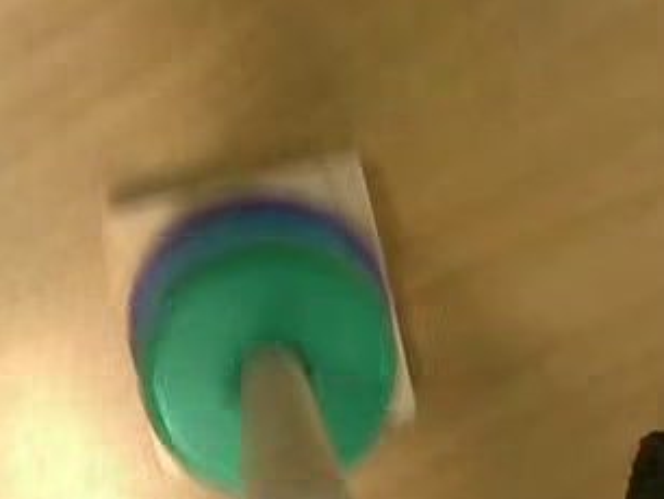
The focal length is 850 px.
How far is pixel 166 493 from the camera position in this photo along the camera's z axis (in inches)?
11.31

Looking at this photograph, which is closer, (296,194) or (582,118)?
(296,194)

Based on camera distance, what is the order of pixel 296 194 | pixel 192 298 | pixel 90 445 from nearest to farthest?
pixel 192 298 < pixel 296 194 < pixel 90 445

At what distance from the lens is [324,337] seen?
187mm

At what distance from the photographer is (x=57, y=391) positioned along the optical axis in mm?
279

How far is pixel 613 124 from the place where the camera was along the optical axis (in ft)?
0.961

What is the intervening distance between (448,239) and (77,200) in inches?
4.87

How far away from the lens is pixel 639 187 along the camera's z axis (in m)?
0.296

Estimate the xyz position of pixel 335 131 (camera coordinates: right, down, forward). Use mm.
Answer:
(1, -39, 281)

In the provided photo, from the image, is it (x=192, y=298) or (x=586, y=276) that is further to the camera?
(x=586, y=276)

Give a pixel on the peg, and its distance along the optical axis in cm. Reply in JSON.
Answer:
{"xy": [296, 474], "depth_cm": 11.2}

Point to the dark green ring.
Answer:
(194, 365)

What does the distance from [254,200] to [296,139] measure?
44 mm

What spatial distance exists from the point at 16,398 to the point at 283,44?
0.147 m

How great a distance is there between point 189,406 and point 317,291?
37mm

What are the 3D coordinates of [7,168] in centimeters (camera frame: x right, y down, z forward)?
(-10.6, -2.6, 26.8)

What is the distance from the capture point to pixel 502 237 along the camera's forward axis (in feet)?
0.959

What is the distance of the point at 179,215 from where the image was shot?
0.252 metres

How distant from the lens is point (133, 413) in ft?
0.927
